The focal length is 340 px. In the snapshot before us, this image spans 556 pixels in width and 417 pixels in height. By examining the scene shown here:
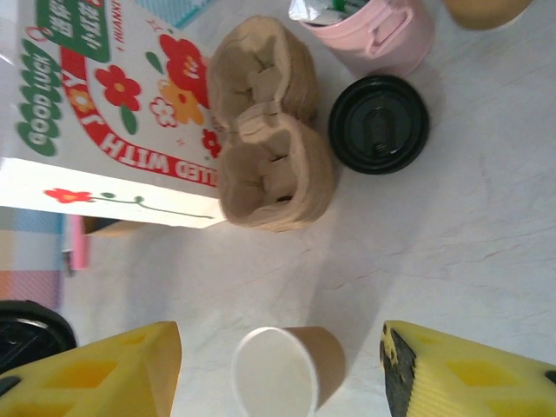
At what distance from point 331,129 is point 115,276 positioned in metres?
0.492

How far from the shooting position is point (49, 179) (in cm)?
26.8

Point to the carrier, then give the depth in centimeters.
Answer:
(270,148), 35.5 centimeters

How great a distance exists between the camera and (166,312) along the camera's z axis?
0.521 metres

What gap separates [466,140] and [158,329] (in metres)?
0.314

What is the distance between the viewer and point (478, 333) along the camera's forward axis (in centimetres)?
28.1

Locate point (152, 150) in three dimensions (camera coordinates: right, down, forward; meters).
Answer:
(-0.112, -0.055, 0.315)

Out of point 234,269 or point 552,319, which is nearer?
point 552,319

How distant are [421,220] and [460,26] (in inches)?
7.19

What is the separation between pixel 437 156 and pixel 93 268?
639 mm

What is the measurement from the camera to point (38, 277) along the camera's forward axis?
0.770 metres

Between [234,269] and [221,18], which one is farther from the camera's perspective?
[221,18]

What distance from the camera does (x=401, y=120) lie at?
31.5cm

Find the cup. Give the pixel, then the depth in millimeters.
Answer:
(282, 378), 345 millimeters

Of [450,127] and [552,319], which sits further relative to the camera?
[450,127]

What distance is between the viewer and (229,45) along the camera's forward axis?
376 millimetres

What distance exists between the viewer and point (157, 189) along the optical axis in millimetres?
324

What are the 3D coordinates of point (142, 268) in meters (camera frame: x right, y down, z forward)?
(-0.220, 0.098, 0.572)

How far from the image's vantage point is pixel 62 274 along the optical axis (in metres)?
0.810
